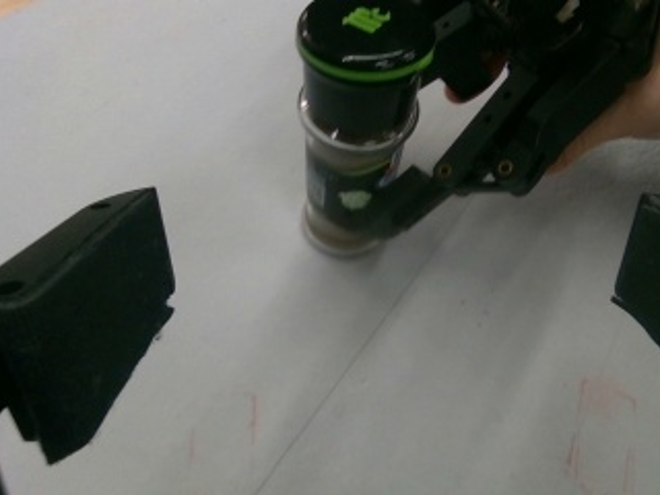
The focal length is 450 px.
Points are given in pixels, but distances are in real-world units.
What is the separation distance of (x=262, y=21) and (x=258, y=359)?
22.5cm

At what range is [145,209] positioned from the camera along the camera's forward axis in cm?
8.1

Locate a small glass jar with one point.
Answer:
(357, 155)

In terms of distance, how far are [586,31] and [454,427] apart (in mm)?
150

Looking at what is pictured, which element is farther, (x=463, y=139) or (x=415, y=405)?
(x=415, y=405)

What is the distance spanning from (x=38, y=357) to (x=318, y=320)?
14.2 centimetres

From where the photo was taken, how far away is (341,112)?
13.6 centimetres

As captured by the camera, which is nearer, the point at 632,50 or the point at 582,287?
the point at 632,50

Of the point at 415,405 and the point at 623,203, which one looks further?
the point at 623,203

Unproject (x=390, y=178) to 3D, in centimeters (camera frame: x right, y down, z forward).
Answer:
(2.4, -2.6, 17.0)

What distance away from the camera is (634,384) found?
7.30 inches

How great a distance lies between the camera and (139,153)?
0.241 metres

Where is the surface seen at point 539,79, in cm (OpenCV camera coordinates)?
(7.0, -5.6, 14.4)

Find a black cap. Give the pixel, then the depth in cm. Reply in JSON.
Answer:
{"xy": [364, 34], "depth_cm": 12.5}

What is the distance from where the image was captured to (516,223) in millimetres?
226

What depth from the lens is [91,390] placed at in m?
0.069

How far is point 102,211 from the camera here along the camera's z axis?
0.257 feet

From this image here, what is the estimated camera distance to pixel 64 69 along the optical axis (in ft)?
0.888

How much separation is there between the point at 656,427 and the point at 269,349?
0.548ft
